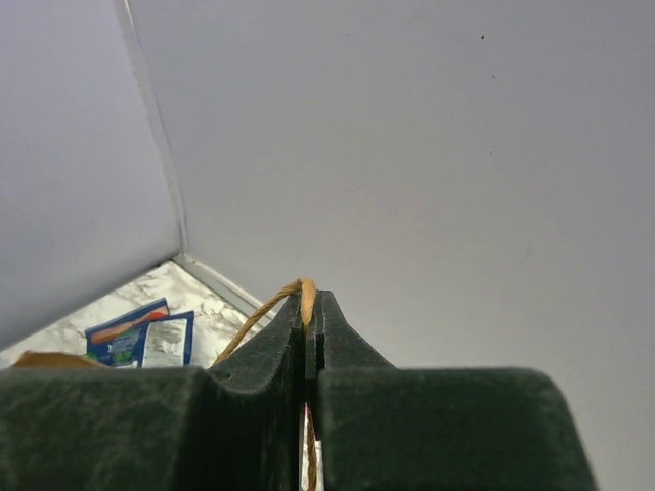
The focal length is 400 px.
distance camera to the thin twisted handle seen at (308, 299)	12.9 cm
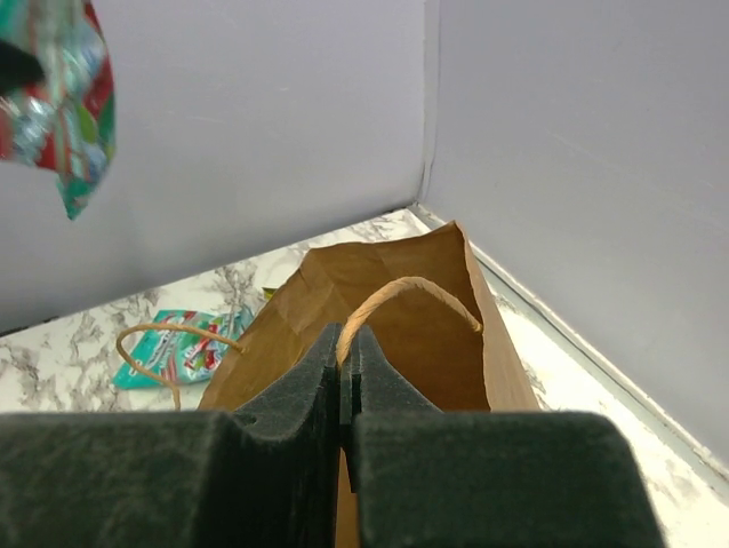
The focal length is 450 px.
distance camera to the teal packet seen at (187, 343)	57.1 cm
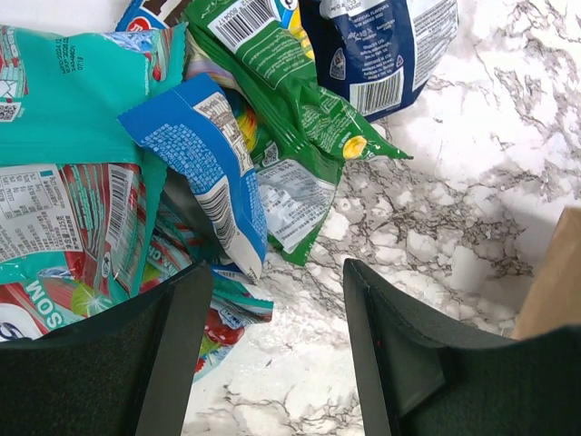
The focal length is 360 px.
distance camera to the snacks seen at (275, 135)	17.9 cm
